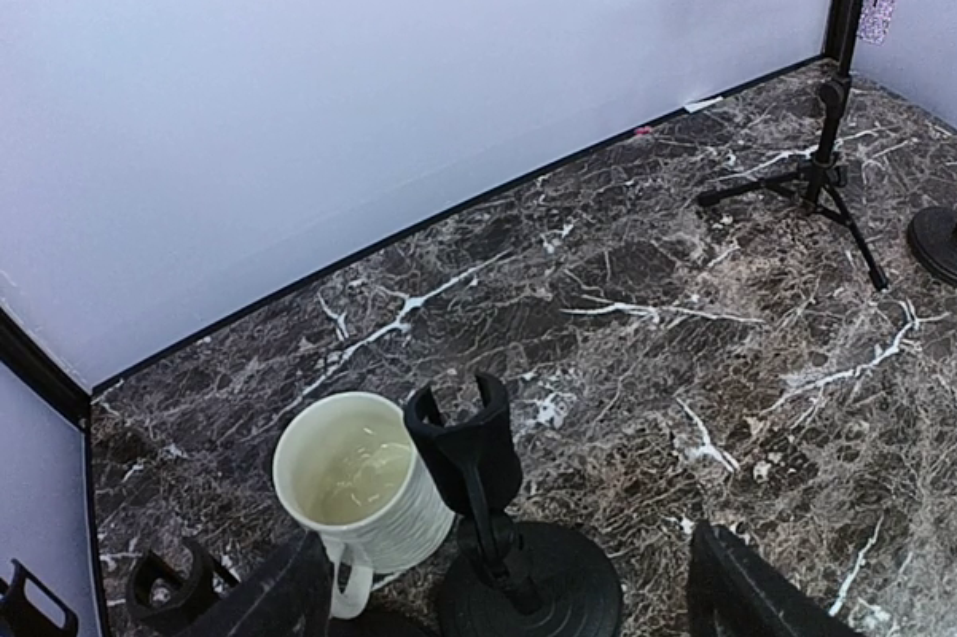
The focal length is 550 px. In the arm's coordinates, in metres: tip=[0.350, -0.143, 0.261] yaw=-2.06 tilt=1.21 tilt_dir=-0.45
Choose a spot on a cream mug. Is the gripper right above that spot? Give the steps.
Cream mug: at (359, 486)
Spot straight below the gripper: below the image
Gap right in the image: about -0.134 m
Gap up in the image: about 0.121 m
Image right, in the arm's axes = (cos(yaw), sin(yaw)) = (cos(-2.06), sin(-2.06)) = (-0.470, -0.883)
Image up, in the arm's axes = (-sin(yaw), cos(yaw)) = (0.883, -0.470)
Move = gap right * image right + gap up * image up = -0.134 * (-0.470, -0.883) + 0.121 * (0.883, -0.470) = (0.170, 0.061) m
Target = tip + move = (0.350, -0.143) + (0.170, 0.061) = (0.520, -0.082) m
Length of the move = sqrt(0.170^2 + 0.061^2) = 0.181 m
Lined up (within 0.02 m)? 0.181 >= 0.02, so no
